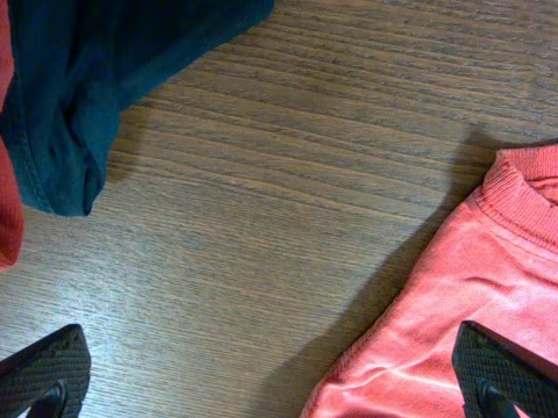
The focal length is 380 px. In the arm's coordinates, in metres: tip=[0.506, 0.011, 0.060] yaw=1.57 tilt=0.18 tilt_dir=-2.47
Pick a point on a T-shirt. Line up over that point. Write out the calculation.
T-shirt: at (530, 267)
Spot straight below the gripper: (290, 240)
Gap right in the picture: about 0.096 m
Gap up in the picture: about -0.005 m
Picture right, in the arm's axes = (cos(yaw), sin(yaw)) = (cos(1.57), sin(1.57)) = (0.001, 1.000)
Picture up, in the arm's axes = (-sin(yaw), cos(yaw)) = (-1.000, 0.001)
Move = gap right * picture right + gap up * picture up = 0.096 * (0.001, 1.000) + (-0.005) * (-1.000, 0.001) = (0.005, 0.096) m
New position = tip + move = (0.506, 0.011) + (0.005, 0.096) = (0.511, 0.107) m
Distance to move = sqrt(0.005^2 + 0.096^2) = 0.096 m
Lined up before moving (within 0.02 m)? 0.096 >= 0.02, so no
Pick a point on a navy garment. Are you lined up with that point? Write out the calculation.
Navy garment: at (99, 48)
Spot straight below the gripper: (290, 240)
Gap right in the picture: about -0.061 m
Gap up in the picture: about 0.073 m
Picture right, in the arm's axes = (cos(yaw), sin(yaw)) = (cos(1.57), sin(1.57)) = (0.001, 1.000)
Picture up, in the arm's axes = (-sin(yaw), cos(yaw)) = (-1.000, 0.001)
Move = gap right * picture right + gap up * picture up = -0.061 * (0.001, 1.000) + 0.073 * (-1.000, 0.001) = (-0.073, -0.061) m
New position = tip + move = (0.506, 0.011) + (-0.073, -0.061) = (0.433, -0.050) m
Distance to move = sqrt((-0.073)^2 + (-0.061)^2) = 0.095 m
Lined up (within 0.02 m)? 0.095 >= 0.02, so no
